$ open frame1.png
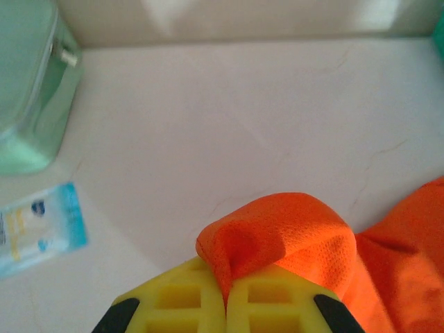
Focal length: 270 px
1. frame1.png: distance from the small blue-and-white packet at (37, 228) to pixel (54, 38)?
roughly 25.8 centimeters
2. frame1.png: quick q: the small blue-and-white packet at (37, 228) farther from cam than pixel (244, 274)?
Yes
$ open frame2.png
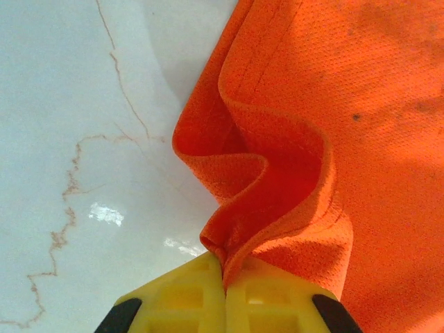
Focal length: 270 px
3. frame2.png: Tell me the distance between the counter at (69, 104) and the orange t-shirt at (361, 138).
Around 10.8 centimeters, point to point.
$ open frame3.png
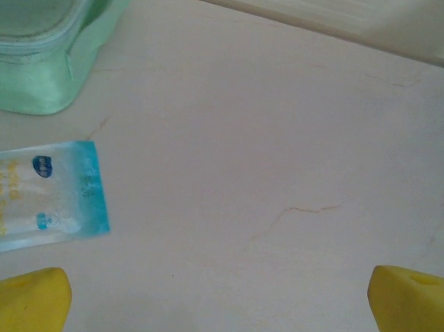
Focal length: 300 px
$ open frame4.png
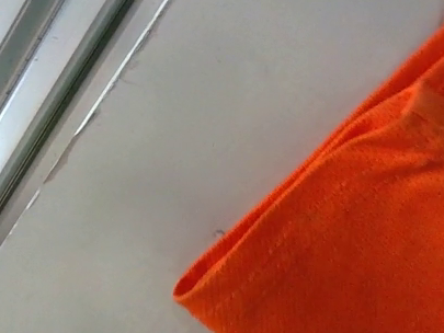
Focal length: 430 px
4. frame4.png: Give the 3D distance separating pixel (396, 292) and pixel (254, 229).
Somewhere around 4.8 centimeters.
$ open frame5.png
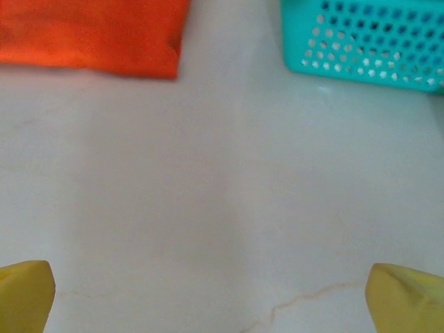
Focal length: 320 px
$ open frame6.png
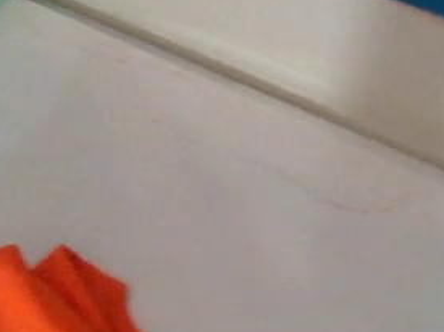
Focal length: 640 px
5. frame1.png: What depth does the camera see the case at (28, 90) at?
33.3 centimeters from the camera.
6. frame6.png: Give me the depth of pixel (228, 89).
Maybe 61.6 centimeters.
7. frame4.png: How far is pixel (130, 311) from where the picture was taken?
That's 13.6 centimeters.
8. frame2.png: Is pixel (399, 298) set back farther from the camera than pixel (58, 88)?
Yes
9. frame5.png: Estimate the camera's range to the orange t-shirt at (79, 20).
I'd estimate 32.1 centimeters.
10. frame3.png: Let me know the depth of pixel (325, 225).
Approximately 32.3 centimeters.
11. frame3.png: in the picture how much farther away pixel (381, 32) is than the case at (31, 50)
I'd say 26.9 centimeters.
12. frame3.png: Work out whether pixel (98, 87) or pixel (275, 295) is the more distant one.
Farther: pixel (98, 87)
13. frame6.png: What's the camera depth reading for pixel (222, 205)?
The depth is 53.1 centimeters.
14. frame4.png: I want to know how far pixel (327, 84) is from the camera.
The depth is 12.7 centimeters.
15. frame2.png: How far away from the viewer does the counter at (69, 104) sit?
Roughly 9.4 centimeters from the viewpoint.
